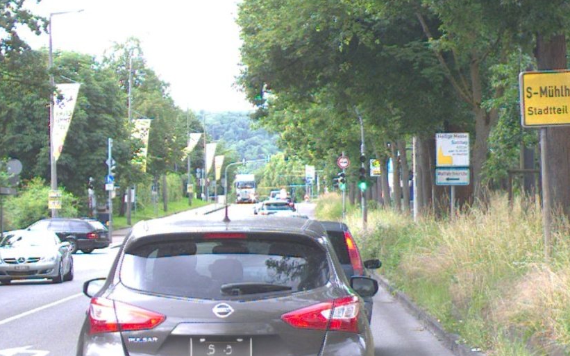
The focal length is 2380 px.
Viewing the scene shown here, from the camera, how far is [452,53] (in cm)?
5625

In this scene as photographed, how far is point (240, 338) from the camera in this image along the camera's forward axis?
13.1 m

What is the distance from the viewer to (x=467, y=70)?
56047 millimetres

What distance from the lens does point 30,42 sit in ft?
244

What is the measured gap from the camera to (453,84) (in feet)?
200
